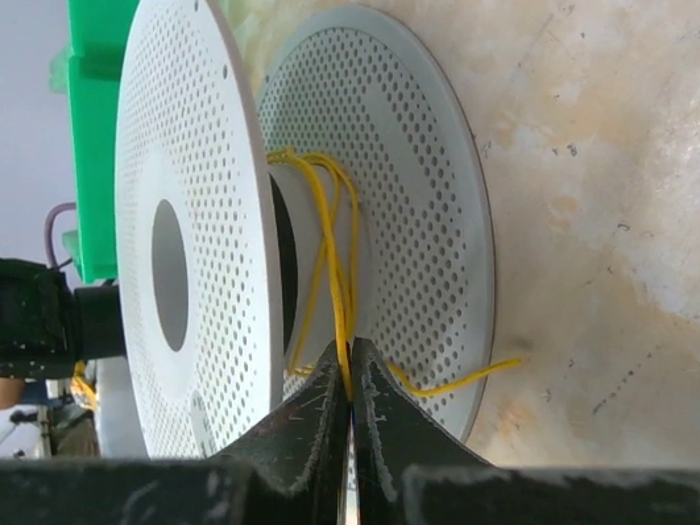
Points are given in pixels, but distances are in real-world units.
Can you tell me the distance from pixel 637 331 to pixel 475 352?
0.167 ft

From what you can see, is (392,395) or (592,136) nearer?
(392,395)

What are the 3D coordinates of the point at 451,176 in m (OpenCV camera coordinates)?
(0.030, -0.025, 0.166)

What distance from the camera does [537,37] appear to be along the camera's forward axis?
0.452ft

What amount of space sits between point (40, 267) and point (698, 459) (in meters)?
0.47

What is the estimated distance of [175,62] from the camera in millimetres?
171

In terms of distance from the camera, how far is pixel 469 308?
163 mm

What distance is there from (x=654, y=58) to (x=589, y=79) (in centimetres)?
1.5

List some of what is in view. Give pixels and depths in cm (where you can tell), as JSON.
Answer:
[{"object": "grey perforated spool", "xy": [206, 149], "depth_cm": 15.2}, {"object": "yellow cables", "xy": [334, 255]}]

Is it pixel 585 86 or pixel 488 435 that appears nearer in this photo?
pixel 585 86

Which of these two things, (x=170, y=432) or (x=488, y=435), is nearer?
(x=488, y=435)

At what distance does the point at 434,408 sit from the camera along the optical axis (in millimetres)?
180

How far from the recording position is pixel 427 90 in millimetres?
173

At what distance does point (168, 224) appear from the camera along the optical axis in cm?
20.5

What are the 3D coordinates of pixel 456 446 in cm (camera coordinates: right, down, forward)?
(1.5, 2.6, 7.8)

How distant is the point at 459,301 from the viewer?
0.547 ft

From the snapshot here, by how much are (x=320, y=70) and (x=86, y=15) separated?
14.8 centimetres

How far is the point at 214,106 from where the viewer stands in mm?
144
